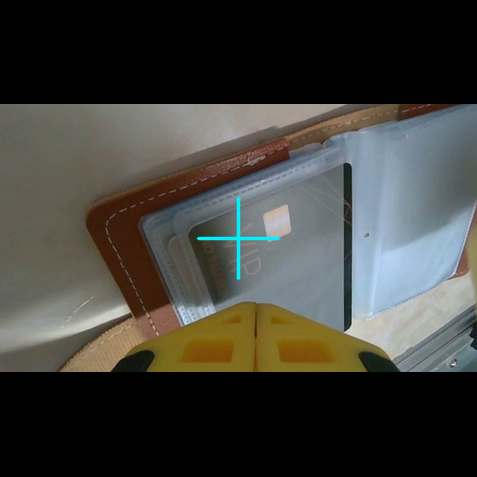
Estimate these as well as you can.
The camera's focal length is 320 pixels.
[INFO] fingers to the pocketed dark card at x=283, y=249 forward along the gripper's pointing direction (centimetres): 1.7
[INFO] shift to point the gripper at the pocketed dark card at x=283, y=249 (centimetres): 0.9 to the right, 1.3 up
